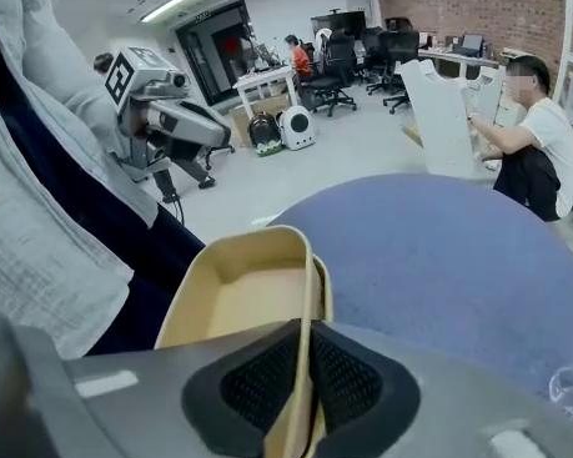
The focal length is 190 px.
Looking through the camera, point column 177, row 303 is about 14.7 cm away.
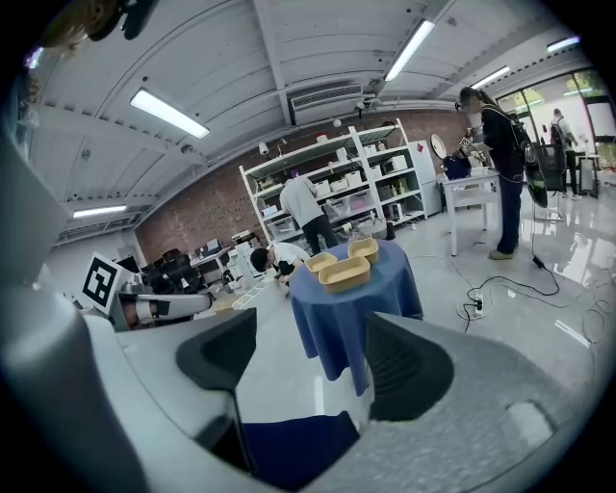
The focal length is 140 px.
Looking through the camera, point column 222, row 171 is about 273.3 cm away.
